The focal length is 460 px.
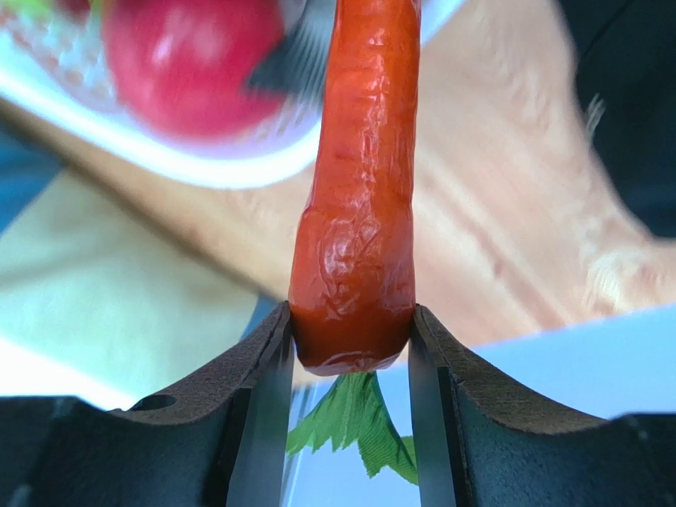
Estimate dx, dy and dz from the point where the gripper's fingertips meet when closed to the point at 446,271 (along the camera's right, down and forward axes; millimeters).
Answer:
(88, -5, 245)

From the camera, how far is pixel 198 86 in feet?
0.577

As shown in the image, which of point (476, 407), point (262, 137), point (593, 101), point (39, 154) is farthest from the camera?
point (39, 154)

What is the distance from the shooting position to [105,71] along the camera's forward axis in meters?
0.223

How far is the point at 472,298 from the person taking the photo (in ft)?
1.369

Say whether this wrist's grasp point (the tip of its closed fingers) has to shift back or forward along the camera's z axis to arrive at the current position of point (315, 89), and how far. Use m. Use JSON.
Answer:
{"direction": "forward", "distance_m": 0.028}

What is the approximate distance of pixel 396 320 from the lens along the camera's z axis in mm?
127

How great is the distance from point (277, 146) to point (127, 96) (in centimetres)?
6.2

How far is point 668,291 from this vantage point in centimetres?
35.7

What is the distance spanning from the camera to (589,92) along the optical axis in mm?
225

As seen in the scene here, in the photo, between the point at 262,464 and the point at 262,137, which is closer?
the point at 262,464

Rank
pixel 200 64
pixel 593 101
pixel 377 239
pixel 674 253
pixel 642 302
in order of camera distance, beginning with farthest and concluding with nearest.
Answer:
pixel 642 302
pixel 674 253
pixel 593 101
pixel 200 64
pixel 377 239

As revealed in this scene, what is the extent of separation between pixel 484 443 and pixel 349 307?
66 mm

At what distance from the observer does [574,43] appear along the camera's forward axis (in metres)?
0.219

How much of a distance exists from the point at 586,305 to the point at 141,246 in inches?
14.98

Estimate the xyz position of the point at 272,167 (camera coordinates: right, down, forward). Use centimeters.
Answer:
(-3.0, -4.0, 21.3)

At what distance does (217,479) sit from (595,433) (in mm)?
47

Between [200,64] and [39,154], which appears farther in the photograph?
[39,154]

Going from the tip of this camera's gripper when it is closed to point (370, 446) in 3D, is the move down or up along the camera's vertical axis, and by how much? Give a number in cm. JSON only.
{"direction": "down", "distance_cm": 3.8}

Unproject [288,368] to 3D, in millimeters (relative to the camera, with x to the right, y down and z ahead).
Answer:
(-13, 29, 117)

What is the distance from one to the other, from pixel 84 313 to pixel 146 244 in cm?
7.2

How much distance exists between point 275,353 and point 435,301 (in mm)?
351

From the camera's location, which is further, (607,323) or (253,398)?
(607,323)

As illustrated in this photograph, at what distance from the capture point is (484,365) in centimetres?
9.2

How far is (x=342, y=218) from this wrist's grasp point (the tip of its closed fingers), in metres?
0.039

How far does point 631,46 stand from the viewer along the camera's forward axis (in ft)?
0.635

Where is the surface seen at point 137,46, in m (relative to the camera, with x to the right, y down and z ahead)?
(-0.072, -0.075, 0.168)
